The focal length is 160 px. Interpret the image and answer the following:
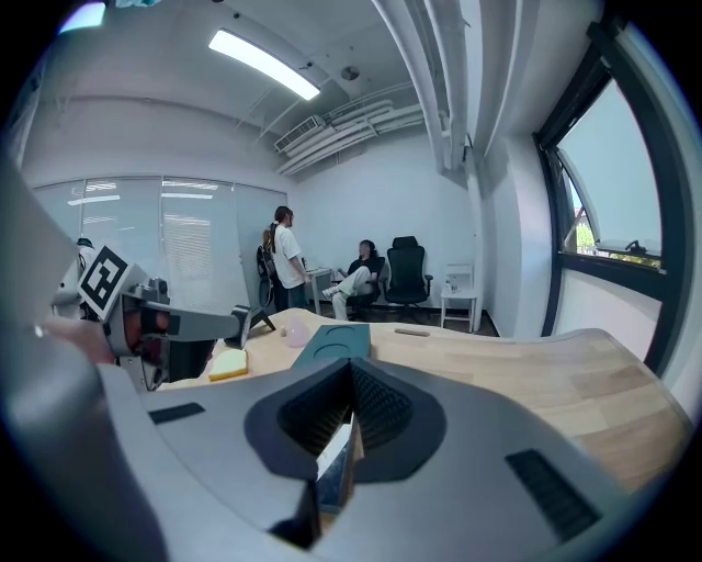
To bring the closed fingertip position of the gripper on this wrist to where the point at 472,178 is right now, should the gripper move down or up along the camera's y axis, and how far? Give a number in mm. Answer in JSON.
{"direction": "up", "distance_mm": 1091}

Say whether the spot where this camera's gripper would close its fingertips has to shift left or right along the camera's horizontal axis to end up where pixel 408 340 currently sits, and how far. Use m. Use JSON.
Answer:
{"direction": "right", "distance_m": 0.181}

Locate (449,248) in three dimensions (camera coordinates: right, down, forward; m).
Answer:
(1.321, -0.383, 2.050)

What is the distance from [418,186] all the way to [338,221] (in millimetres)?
1414

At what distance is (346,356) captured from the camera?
329 millimetres

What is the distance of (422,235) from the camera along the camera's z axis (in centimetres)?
219.4

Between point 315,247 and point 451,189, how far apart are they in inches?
97.33

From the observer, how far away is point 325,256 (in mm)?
3051

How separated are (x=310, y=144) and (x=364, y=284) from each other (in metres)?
2.400

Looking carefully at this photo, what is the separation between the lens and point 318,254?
3118 mm

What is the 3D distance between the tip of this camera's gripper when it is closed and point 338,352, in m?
0.266

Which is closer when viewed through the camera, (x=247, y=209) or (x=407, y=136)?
(x=407, y=136)

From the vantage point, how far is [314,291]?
8.751 feet

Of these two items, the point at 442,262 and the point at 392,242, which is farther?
the point at 392,242

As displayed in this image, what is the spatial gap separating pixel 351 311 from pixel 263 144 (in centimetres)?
350.8

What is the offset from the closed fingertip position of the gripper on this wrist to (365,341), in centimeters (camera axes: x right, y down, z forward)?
(4.0, 10.3, 27.2)

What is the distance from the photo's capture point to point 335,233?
2.864 m

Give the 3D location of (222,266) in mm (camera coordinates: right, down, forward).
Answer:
(-1967, -160, 2131)

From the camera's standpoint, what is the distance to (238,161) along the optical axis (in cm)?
214.3

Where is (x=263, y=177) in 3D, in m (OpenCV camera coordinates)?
(-1.634, -1.843, 2.586)

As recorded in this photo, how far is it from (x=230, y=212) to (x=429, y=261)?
10.247ft

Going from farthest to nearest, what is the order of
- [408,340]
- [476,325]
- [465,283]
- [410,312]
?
[410,312] → [465,283] → [476,325] → [408,340]

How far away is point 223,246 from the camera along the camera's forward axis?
2.132 meters

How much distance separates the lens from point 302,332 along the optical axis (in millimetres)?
523

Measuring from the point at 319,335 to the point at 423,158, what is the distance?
265.3 centimetres

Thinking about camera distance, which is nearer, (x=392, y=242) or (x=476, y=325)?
(x=476, y=325)

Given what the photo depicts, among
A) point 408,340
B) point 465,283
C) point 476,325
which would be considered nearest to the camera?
point 408,340
